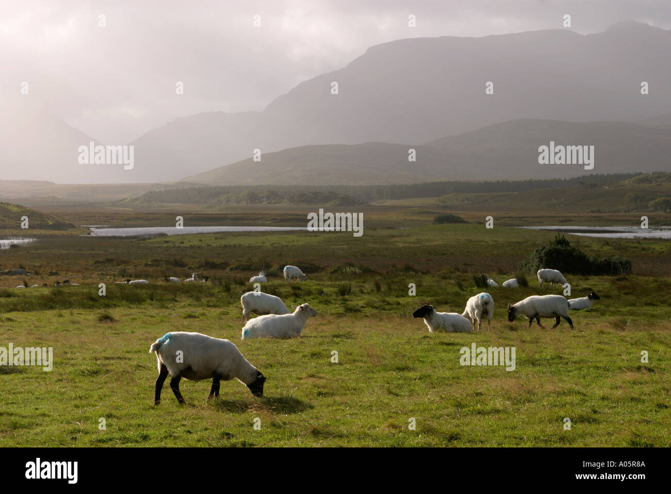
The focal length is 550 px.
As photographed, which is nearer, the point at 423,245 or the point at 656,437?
the point at 656,437

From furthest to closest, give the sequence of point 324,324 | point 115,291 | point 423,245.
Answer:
point 423,245 → point 115,291 → point 324,324

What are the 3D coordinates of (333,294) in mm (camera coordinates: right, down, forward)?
(-90, 2785, 32343)

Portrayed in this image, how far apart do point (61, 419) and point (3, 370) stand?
5.41m

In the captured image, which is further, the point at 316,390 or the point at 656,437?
the point at 316,390

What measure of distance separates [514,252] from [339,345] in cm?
5078

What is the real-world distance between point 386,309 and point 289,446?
19.3 m

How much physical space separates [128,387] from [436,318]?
38.4 feet

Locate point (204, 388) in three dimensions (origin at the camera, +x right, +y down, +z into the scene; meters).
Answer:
(-2.97, 3.23, 12.50)

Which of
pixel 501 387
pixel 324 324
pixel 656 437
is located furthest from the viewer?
pixel 324 324

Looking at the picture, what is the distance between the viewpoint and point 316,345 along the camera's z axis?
17.5m

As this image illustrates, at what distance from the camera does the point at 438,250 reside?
6838 centimetres

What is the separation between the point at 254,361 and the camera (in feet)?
48.3

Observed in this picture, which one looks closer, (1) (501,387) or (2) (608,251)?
(1) (501,387)

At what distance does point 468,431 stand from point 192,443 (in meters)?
4.55

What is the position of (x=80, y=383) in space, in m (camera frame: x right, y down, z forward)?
(-6.02, 3.22, 12.95)

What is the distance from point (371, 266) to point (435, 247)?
21.1 meters

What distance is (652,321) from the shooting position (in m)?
23.8

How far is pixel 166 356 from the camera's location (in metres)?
11.0

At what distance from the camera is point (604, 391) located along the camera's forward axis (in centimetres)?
1171

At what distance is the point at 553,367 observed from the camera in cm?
1429

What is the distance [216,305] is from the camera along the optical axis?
28497 mm
